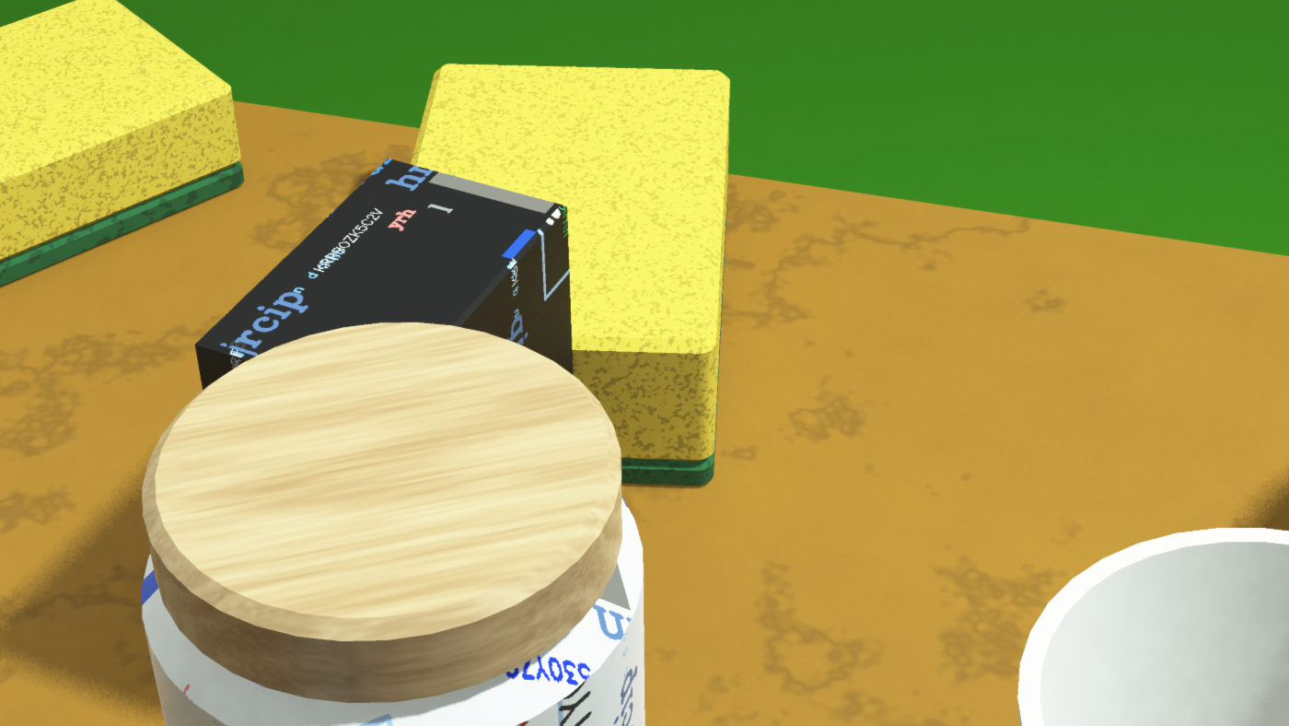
**Question:** Which is at a greater distance from the camera, the jar @ column 393, row 541 or the spot at pixel column 134, row 635?
**Answer:** The spot at pixel column 134, row 635.

**Question:** Compared with the spot at pixel column 675, row 99, is the spot at pixel column 437, row 628 farther from the camera? (Y/N)
**Answer:** N.

**Question:** Could you check which is nearer to the camera, the spot at pixel column 437, row 165 or the spot at pixel column 414, row 274?
**Answer:** The spot at pixel column 414, row 274.

**Question:** Is the spot at pixel column 389, row 596 less than 10 centimeters away from where the picture was taken? (Y/N)
**Answer:** N.

**Question:** What is the distance between the spot at pixel column 414, row 274 and the jar @ column 393, row 541, measured point to point? Report lengths in cm.
**Answer:** 10.3 centimeters.

**Question:** From this vantage point, how far off is the spot at pixel column 543, row 453? Report lengths in cm.
**Answer:** 28.6 centimeters.

